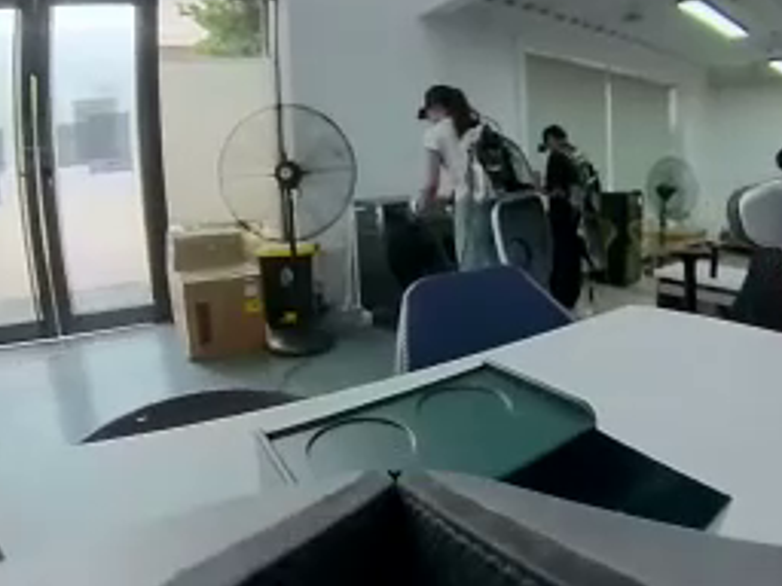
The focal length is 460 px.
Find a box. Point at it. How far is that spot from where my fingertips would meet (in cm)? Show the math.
Where the fingertips would meet: at (417, 459), depth ≈ 11.0 cm
Box: at (215, 306), depth ≈ 264.9 cm
Forward = object depth - fingertip depth = 264.9 - 11.0 = 253.9 cm
Right of the fingertips ≈ -102.5 cm
Down from the fingertips ≈ 30.1 cm
Total distance = √(forward² + right² + down²) = √(253.9² + (-102.5)² + 30.1²) = 275.5 cm
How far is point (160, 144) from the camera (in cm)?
312.7
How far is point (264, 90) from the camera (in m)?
3.506
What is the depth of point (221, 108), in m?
3.351
